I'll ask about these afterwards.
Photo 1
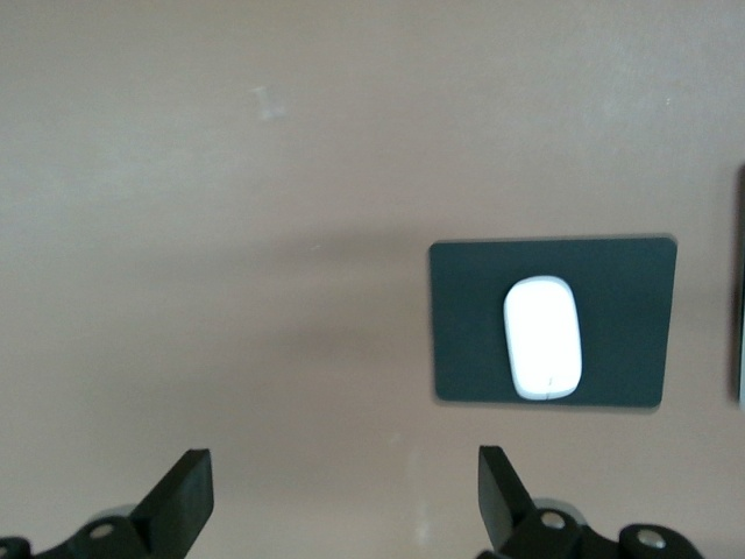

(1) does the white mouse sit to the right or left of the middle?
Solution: right
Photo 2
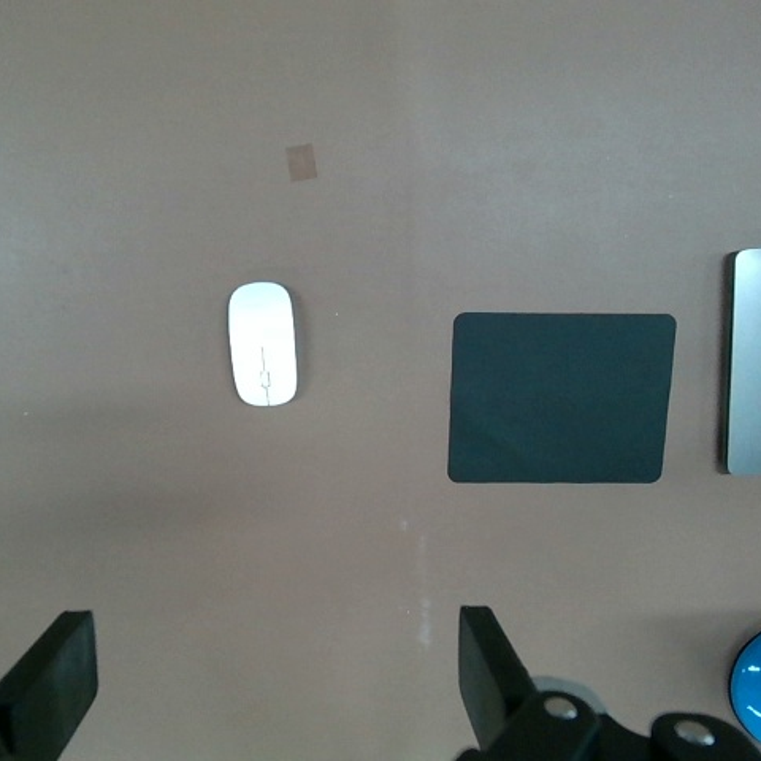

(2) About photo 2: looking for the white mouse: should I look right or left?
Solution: left
